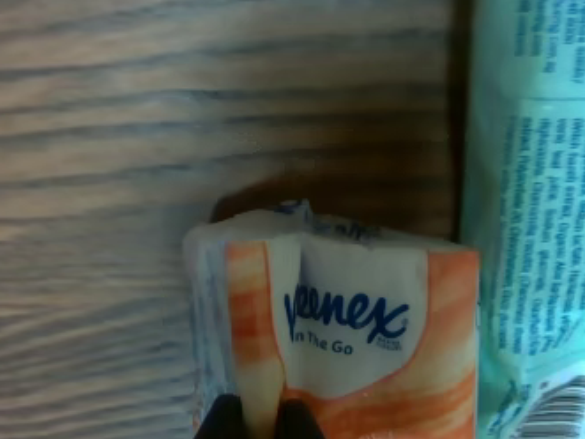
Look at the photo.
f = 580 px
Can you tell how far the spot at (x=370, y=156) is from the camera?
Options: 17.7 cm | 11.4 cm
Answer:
11.4 cm
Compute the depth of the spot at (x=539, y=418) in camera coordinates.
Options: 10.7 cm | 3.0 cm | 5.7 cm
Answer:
10.7 cm
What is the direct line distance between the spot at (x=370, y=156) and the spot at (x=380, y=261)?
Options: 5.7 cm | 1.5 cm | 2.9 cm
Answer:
2.9 cm
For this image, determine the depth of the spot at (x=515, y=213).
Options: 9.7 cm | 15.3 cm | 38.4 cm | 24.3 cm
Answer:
9.7 cm
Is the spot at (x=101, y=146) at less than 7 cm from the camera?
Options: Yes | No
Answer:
No
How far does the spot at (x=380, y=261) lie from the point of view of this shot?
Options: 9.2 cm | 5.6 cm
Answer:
9.2 cm
